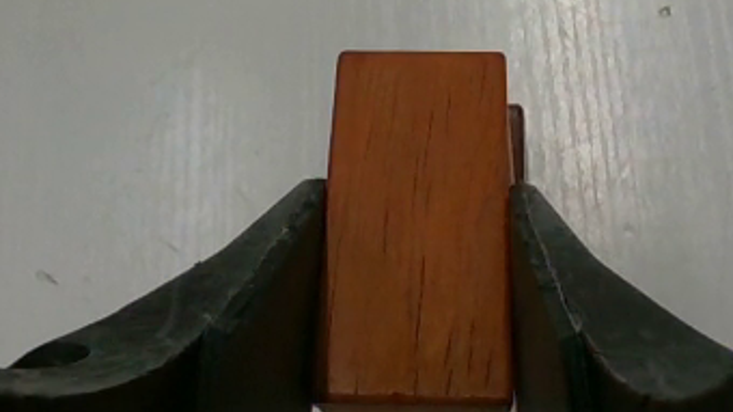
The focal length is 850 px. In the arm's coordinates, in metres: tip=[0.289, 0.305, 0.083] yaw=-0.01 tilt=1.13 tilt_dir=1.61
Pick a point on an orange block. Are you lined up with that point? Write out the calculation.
Orange block: pixel (417, 231)
Going straight down, the gripper lands at: (416, 204)
Gap right in the picture ≈ 0.002 m
Gap up in the picture ≈ -0.006 m
Picture right, in the arm's axes = (cos(yaw), sin(yaw)) = (cos(-0.01), sin(-0.01)) = (1.000, -0.010)
Picture up, in the arm's axes = (-sin(yaw), cos(yaw)) = (0.010, 1.000)
Move = gap right · picture right + gap up · picture up = 0.002 · (1.000, -0.010) + (-0.006) · (0.010, 1.000) = (0.002, -0.006) m
Target = tip + move = (0.289, 0.305) + (0.002, -0.006) = (0.291, 0.299) m
Distance to move = √(0.002² + (-0.006)²) = 0.006 m
Lined up (within 0.02 m)? 0.006 < 0.02, so yes
